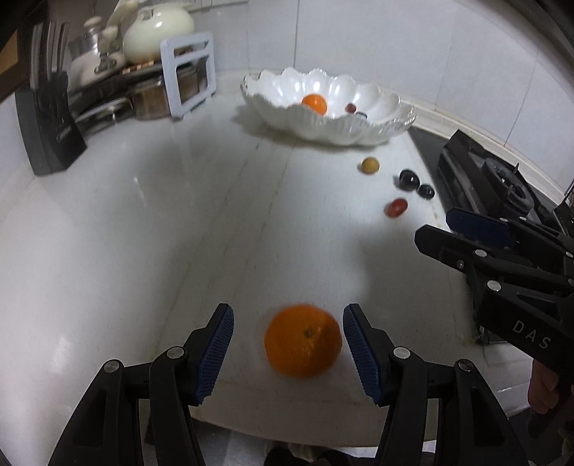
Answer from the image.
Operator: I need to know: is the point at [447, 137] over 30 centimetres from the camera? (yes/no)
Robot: Yes
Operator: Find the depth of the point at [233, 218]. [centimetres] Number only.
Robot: 21.7
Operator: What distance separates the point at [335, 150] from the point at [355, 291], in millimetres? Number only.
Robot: 212
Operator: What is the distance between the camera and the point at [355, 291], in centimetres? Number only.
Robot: 17.4
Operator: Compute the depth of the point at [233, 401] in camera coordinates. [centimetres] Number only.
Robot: 11.7
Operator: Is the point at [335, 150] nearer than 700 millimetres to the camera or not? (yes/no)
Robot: Yes
